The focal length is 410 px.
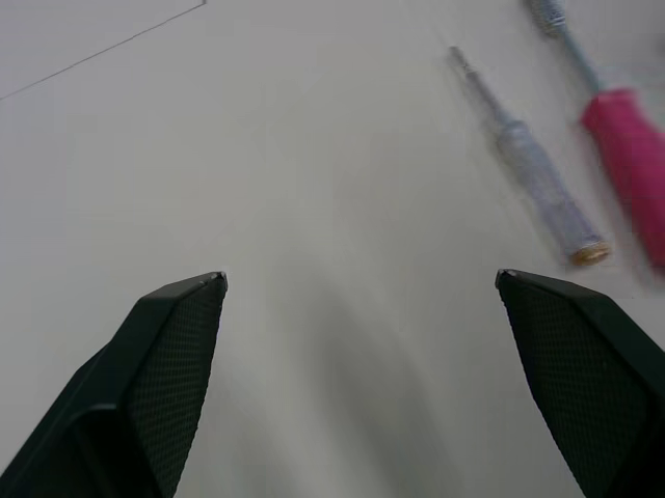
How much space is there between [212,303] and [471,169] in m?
0.139

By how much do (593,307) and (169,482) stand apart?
0.078 metres

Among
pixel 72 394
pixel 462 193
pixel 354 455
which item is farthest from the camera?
pixel 462 193

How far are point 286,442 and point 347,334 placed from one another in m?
0.045

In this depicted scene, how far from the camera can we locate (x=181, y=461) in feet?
0.238

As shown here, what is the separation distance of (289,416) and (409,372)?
48 millimetres

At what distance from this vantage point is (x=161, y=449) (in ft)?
0.214

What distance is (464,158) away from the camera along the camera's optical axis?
0.188 meters

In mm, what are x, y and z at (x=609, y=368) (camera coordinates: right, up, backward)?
(43, -18, -62)

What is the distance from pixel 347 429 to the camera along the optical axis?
5.83 inches

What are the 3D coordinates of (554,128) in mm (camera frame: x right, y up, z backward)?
(105, 58, -186)

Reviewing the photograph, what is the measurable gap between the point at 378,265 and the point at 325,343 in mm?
39

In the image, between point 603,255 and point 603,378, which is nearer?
point 603,378

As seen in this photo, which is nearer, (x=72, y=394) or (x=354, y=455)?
(x=72, y=394)

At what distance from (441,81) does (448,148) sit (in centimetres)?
4.4

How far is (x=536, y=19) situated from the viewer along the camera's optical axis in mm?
216

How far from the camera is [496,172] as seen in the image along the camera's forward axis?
0.181m

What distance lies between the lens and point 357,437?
0.147 metres

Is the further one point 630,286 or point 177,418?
point 630,286

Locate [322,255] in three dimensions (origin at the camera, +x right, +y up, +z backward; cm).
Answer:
(-0.3, -0.1, -17.8)

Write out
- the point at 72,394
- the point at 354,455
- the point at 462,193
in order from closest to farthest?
1. the point at 72,394
2. the point at 354,455
3. the point at 462,193

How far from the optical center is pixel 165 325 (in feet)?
0.220

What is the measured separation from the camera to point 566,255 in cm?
16.1
